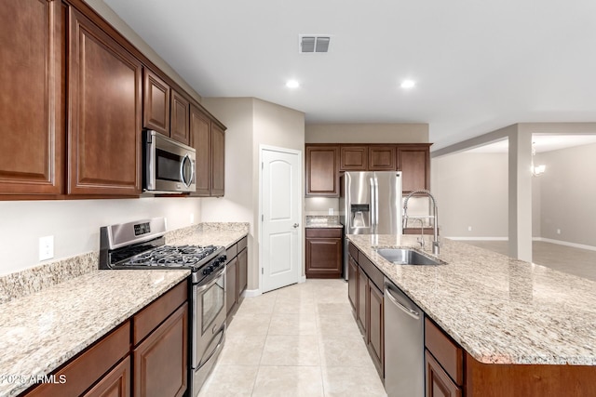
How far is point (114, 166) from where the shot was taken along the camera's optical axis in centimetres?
155

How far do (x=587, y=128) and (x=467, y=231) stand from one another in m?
4.10

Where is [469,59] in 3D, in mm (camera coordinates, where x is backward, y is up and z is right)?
(-2742, 1395, 1716)

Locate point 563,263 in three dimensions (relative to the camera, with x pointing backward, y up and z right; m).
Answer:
(-5.84, -1.39, 5.65)

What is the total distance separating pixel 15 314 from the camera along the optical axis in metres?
1.11

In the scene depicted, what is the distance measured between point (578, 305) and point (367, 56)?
8.11ft

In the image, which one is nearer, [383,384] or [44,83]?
[44,83]

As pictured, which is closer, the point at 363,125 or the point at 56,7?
the point at 56,7

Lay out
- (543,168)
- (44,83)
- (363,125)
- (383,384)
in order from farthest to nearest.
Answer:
1. (543,168)
2. (363,125)
3. (383,384)
4. (44,83)

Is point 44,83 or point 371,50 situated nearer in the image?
point 44,83

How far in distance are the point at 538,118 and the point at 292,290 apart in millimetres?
5137

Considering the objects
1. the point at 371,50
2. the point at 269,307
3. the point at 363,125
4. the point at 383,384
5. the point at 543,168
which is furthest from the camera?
the point at 543,168

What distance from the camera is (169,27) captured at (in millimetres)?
2270

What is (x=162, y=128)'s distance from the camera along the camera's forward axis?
6.88ft

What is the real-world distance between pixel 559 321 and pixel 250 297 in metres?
3.27

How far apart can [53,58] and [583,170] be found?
10.4 meters

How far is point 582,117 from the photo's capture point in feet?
15.7

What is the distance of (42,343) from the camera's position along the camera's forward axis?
0.89 metres

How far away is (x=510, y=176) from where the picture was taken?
5.30 meters

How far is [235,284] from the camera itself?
3049 millimetres

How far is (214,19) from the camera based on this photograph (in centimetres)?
217

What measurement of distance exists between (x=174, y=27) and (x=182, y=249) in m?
1.85

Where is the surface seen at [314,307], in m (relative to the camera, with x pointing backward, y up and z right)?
(-3.39, -1.35, 0.20)
